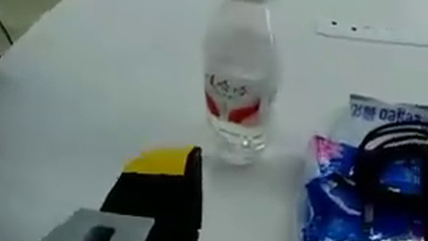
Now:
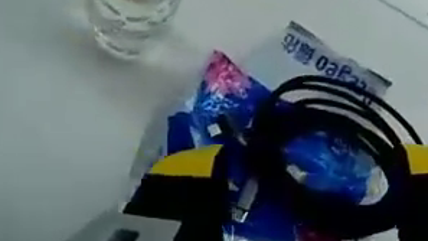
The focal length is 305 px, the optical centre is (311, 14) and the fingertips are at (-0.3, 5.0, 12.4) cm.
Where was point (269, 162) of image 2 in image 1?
[374, 190]
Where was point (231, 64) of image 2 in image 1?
[324, 139]
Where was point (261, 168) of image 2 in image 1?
[370, 195]
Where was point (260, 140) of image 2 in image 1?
[362, 179]
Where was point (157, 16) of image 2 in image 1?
[268, 129]
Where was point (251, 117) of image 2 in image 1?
[351, 167]
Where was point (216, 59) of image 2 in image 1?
[315, 140]
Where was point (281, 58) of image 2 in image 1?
[355, 122]
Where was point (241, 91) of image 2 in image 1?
[338, 154]
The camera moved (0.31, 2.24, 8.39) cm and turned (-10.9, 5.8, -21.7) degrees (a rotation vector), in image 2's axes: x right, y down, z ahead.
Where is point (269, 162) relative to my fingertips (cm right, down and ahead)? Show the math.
Same point in image 1: (374, 190)
Lens distortion: too large to triangulate
Depth by eye ≈ 14.0 cm
Right of the camera ≈ -2.1 cm
Down from the camera ≈ 7.4 cm
From the fingertips = (right, down, depth) - fingertips = (-2.1, 7.4, 14.0) - (-0.3, 5.0, 12.4) = (-1.8, 2.4, 1.6) cm
Is that point where the fingertips would close? no
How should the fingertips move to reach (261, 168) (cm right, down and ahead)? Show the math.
Same point in image 1: (370, 195)
Lens distortion: too large to triangulate
Depth by eye ≈ 13.8 cm
Right of the camera ≈ -2.5 cm
Down from the camera ≈ 7.7 cm
From the fingertips = (right, down, depth) - fingertips = (-2.5, 7.7, 13.8) - (-0.3, 5.0, 12.4) = (-2.2, 2.7, 1.4) cm
Is that point where the fingertips would close? no
